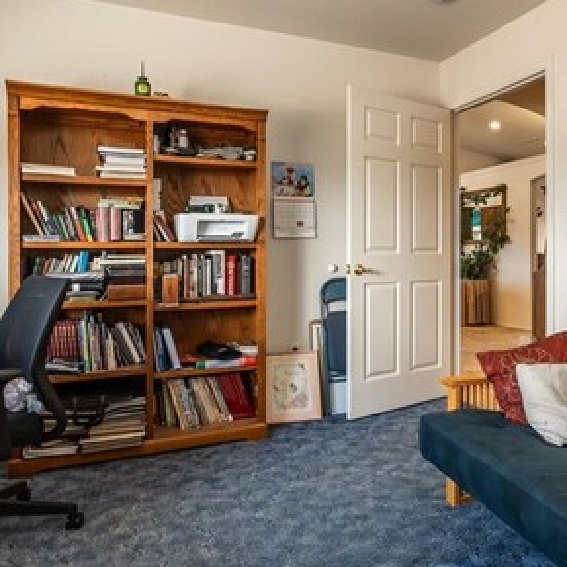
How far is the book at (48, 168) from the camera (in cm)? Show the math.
Opposite edges: (20, 167), (76, 172)
True size: about 28.0 cm
Apparent size = sqrt((76 - 20)^2 + (172 - 167)^2) = 56 px
Focal length: about 490 px
Depth = focal length * true size / apparent size = 490 * 28.0 / 56 = 245.0 cm
